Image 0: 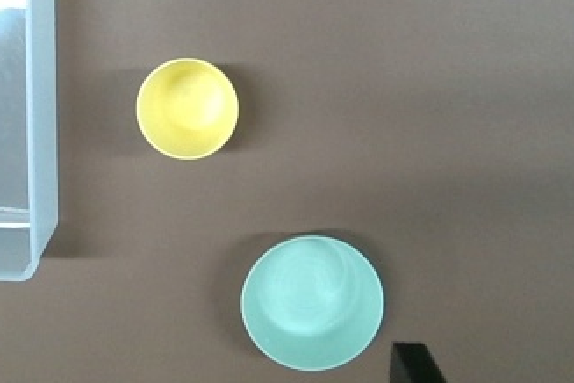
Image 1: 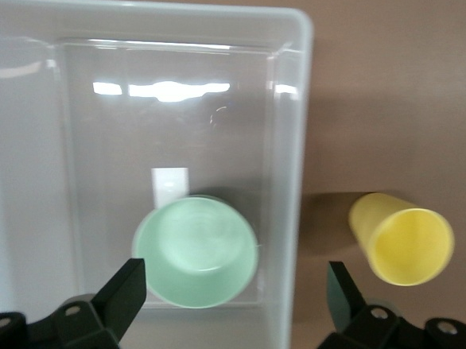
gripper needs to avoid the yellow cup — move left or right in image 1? left
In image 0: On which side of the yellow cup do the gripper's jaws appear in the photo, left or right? right
